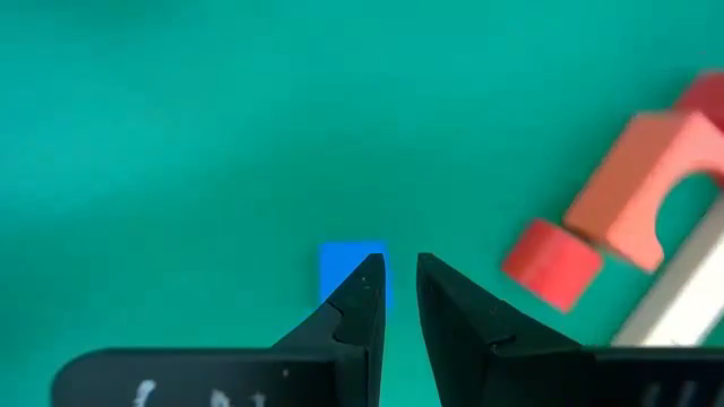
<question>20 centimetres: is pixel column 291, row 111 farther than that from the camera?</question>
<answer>No.</answer>
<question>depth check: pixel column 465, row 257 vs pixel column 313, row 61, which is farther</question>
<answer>Pixel column 465, row 257.</answer>
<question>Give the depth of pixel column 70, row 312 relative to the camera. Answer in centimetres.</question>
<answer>14.5 centimetres.</answer>
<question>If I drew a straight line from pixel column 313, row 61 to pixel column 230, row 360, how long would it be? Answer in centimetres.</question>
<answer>12.3 centimetres.</answer>
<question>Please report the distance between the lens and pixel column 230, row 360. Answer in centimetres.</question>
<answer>3.5 centimetres.</answer>
